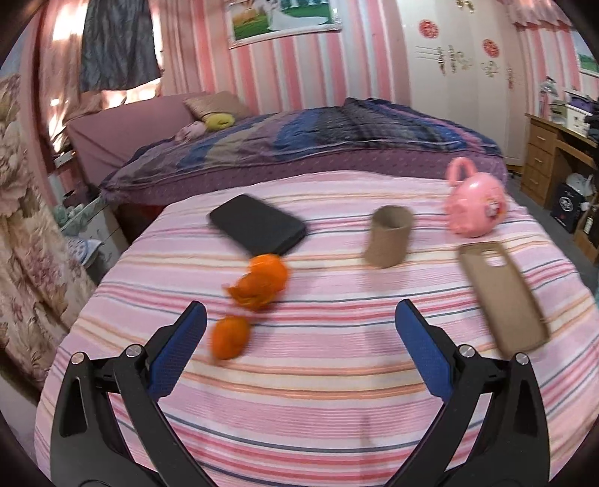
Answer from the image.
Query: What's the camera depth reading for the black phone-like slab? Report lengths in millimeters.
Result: 302 millimetres
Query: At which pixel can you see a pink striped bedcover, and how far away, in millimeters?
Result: (318, 393), 134 millimetres
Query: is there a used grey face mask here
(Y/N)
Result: N
